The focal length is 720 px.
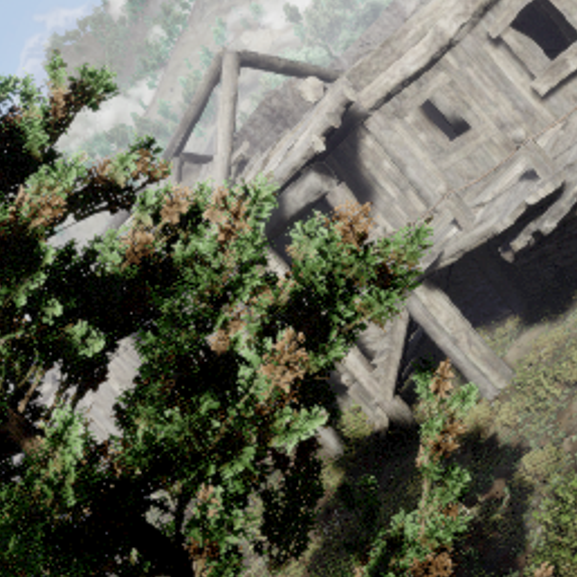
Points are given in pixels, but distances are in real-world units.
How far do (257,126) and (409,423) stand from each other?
78.2 feet

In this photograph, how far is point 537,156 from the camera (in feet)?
32.4

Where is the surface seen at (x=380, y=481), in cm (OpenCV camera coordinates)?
(184, 377, 1357)

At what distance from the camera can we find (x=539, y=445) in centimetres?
998

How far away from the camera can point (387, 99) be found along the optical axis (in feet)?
44.0

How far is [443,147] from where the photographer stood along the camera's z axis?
43.4 ft

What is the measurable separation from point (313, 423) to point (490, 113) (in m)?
10.7

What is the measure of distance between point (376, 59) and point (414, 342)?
18.6 ft

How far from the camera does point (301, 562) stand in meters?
13.4

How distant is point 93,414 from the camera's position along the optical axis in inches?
1046

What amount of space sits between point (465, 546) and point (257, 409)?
7717 mm

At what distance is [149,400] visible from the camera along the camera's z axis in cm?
379

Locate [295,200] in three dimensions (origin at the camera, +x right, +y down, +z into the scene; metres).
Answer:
(0.20, -1.49, 12.78)

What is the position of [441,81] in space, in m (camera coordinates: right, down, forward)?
(2.71, -3.53, 12.52)

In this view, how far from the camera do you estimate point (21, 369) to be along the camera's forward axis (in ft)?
16.6

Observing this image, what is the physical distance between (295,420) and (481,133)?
10710 millimetres

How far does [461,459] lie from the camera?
38.1ft

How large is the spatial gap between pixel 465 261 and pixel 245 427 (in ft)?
38.8
